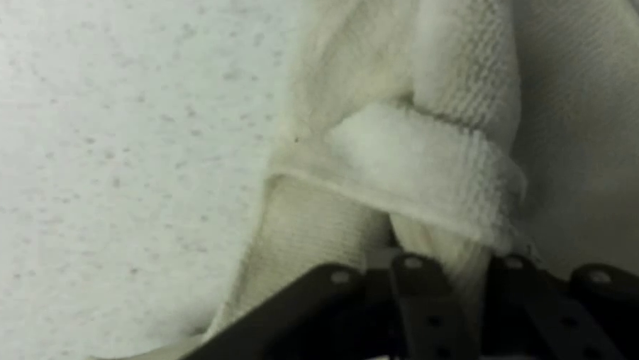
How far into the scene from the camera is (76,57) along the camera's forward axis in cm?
17.4

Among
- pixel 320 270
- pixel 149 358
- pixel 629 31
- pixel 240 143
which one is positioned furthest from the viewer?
pixel 149 358

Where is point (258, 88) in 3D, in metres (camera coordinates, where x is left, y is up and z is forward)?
(0.020, 0.030, 0.170)

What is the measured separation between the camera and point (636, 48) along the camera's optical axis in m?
0.147

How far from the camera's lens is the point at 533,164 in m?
0.163

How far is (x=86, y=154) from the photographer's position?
188mm

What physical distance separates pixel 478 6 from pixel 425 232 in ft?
0.206

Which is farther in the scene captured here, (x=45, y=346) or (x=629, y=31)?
(x=45, y=346)

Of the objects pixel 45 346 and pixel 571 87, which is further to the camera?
pixel 45 346

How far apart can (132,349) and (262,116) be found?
118 millimetres

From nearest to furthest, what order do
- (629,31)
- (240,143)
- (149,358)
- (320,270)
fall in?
(320,270) → (629,31) → (240,143) → (149,358)

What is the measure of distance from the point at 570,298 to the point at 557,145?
6.8cm

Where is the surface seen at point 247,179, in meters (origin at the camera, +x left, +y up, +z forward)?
(0.025, 0.000, 0.182)

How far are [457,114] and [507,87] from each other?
0.016 metres

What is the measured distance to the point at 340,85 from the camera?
0.162m

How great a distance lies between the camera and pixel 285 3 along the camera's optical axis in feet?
0.520

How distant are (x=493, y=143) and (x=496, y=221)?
0.073ft

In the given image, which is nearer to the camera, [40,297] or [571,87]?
[571,87]

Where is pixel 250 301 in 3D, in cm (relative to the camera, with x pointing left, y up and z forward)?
(2.4, -4.2, 18.1)

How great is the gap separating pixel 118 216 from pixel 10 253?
0.167 ft

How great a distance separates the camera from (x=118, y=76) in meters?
0.175

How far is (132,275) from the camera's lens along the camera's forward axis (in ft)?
0.672

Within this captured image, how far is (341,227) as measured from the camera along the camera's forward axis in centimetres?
16.4
